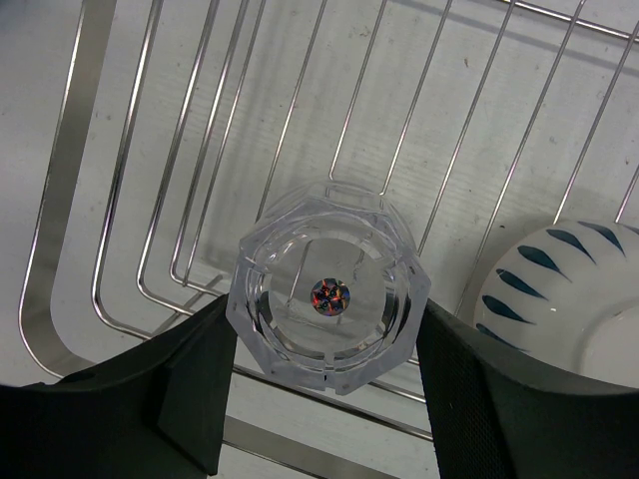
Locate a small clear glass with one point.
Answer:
(329,289)

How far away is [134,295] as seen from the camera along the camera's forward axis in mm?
254

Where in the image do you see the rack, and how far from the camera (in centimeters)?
(60, 199), 13.8 centimeters

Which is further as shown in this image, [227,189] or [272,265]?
[227,189]

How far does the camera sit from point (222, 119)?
236mm

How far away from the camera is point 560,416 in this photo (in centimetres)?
5.3

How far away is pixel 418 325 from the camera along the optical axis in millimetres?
124

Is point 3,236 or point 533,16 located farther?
point 3,236

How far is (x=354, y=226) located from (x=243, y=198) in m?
0.136

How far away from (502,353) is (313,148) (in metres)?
0.175

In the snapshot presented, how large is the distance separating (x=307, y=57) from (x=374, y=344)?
6.92 inches

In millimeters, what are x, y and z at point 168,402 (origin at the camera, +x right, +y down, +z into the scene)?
(-33, 33, 81)

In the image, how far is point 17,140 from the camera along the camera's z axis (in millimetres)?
247

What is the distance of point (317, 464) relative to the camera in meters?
0.143

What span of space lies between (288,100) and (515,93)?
0.131 meters

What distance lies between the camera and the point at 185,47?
0.232m

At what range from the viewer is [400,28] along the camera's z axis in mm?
222

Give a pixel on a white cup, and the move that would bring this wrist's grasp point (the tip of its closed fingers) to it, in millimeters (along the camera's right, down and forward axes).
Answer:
(559, 299), offset (99, 5, 15)

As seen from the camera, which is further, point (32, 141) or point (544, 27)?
point (32, 141)

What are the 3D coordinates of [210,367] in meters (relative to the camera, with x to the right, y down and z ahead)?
(-0.032, 0.034, 0.108)
